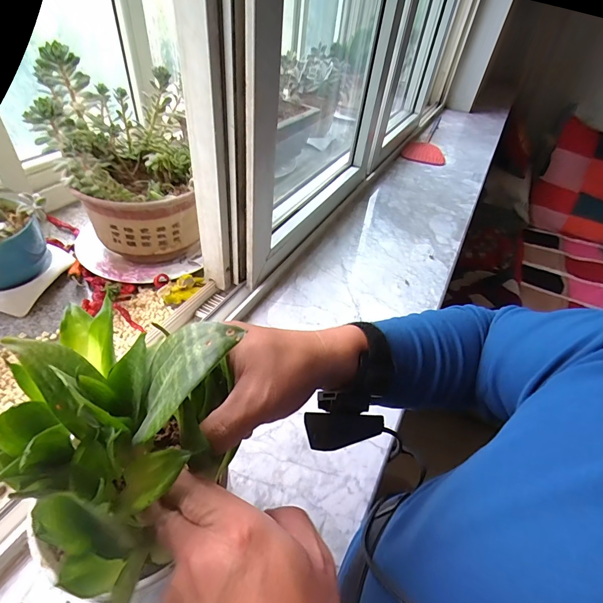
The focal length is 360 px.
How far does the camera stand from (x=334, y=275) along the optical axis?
0.65 metres

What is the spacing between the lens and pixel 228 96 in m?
0.39

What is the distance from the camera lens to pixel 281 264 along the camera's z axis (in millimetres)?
648

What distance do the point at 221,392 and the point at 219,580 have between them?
10.1cm

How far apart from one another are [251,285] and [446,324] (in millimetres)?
320

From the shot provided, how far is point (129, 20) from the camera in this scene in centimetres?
73.4

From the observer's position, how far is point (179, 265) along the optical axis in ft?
2.05

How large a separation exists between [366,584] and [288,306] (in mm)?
380

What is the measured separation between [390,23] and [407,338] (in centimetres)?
59.5

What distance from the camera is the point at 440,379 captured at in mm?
308

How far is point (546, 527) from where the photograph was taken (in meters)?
0.18

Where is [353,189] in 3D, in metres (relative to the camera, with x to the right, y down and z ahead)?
(0.126, -0.274, 0.872)

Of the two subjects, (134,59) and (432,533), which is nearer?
(432,533)

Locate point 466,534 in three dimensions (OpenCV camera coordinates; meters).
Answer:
(0.099, 0.140, 0.213)

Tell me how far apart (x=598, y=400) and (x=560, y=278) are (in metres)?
1.74

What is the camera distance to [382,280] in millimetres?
659

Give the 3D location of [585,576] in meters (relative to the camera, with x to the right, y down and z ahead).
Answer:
(0.123, 0.119, 0.154)

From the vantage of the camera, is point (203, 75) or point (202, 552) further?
point (203, 75)

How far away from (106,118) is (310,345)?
58.7 cm

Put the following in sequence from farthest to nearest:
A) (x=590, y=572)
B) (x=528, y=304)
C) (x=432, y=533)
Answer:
(x=528, y=304)
(x=432, y=533)
(x=590, y=572)

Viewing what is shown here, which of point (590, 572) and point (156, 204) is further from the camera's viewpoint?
point (156, 204)

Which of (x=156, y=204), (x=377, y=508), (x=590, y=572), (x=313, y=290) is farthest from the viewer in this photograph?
(x=313, y=290)

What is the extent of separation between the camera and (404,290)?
0.65 m
